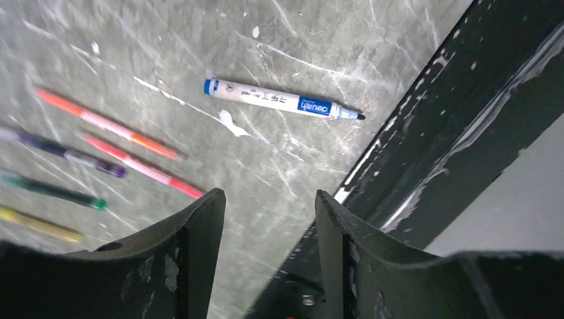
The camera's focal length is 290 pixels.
[request] Is distance camera to pixel [278, 159] smaller than 54 cm?
[reply] Yes
[request] Range to pixel [132, 112]? Use a full sentence.
[reply] From the lens, pixel [132, 112] is about 27.2 cm away.
[request] Determine whether pixel [138, 185] is located at a distance greater than 40 cm from the camera.
[reply] No
[request] From the camera's viewpoint, is pixel [375, 218] closer in than pixel [401, 53]?
[reply] No
